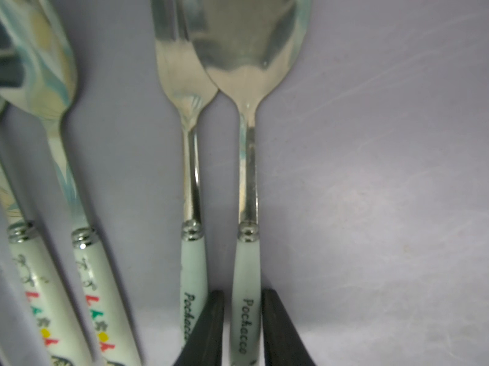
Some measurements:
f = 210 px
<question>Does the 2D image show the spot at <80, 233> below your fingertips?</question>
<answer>No.</answer>
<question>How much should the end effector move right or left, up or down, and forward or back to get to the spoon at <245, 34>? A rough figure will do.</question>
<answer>Go 1 mm right, 98 mm up and 16 mm forward.</answer>
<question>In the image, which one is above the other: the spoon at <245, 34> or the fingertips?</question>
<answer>The spoon at <245, 34> appears above the fingertips in the image.</answer>
